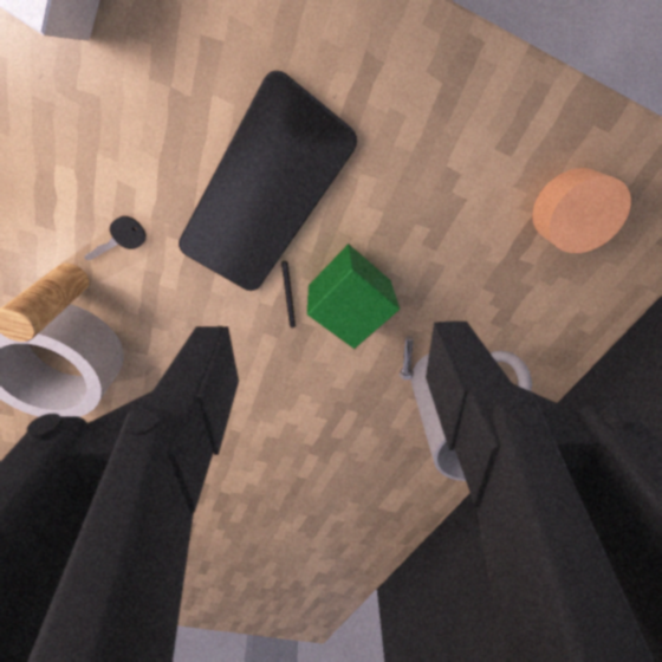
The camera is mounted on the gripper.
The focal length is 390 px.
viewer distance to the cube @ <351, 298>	29.5 centimetres
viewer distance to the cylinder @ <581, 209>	28.5 centimetres
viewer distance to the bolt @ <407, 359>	38.2 centimetres
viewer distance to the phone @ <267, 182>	28.8 centimetres
